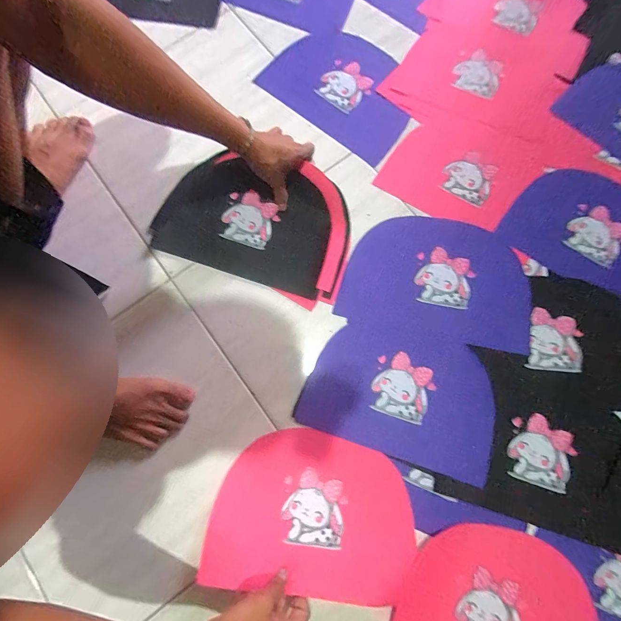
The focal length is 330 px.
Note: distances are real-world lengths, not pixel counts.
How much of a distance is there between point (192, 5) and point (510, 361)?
89.7 centimetres

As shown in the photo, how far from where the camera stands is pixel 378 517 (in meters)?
0.465

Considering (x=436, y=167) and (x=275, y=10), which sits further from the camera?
(x=275, y=10)

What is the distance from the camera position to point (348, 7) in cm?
64.7

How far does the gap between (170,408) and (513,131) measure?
74.9 cm

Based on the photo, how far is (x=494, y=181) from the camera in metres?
0.576

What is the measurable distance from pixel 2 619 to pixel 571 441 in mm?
687

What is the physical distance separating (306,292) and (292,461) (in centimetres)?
26.2

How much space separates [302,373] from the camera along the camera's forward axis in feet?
1.720

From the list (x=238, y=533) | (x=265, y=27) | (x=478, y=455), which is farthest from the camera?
(x=265, y=27)

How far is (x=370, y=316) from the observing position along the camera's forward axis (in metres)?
0.536

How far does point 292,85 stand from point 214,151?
0.211 metres

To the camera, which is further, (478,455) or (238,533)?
(478,455)

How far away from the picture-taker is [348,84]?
0.616 meters

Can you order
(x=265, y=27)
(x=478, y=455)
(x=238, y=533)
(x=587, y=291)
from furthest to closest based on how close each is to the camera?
(x=265, y=27)
(x=587, y=291)
(x=478, y=455)
(x=238, y=533)

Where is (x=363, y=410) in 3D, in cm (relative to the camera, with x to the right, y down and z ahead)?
(8.1, 15.5, 50.4)

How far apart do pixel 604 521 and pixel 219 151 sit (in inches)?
32.04

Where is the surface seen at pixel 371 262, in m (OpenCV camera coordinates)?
(0.102, -0.080, 0.558)

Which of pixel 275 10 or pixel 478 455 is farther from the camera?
pixel 275 10

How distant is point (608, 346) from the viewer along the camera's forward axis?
1.674 feet

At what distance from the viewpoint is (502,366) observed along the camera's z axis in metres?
0.514

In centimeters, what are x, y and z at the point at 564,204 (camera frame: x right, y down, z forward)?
(44.0, -18.2, 57.7)

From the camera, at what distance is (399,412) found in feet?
1.646
